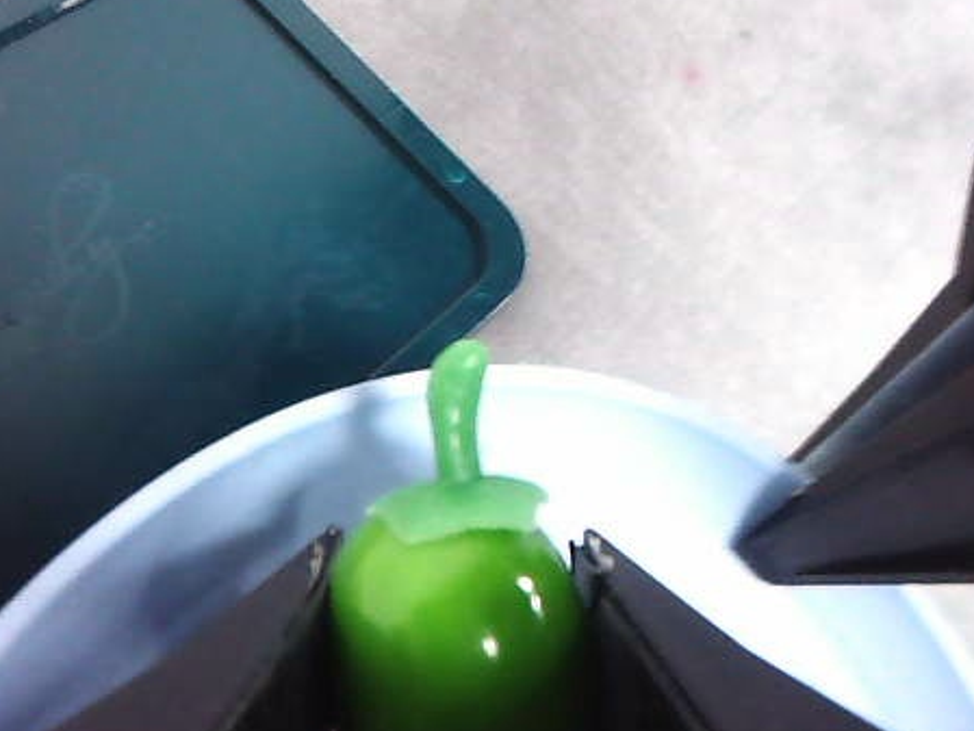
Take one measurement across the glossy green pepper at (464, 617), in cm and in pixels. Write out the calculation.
Real size ≈ 2.8 cm
Edge pixels: (336, 627), (584, 608)
Apparent size = √((584 − 336)² + (627 − 608)²) = 249 px
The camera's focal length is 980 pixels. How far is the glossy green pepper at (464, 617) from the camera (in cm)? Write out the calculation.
Depth = focal length × real size ÷ apparent size = 980 × 2.8 ÷ 249 = 11.0 cm
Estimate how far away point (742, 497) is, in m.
0.205
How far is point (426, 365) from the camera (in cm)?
28.7
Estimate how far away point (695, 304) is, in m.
0.331
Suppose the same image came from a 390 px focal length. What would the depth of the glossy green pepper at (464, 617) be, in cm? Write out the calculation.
Depth = focal length × real size ÷ apparent size = 390 × 2.8 ÷ 249 = 4.4 cm
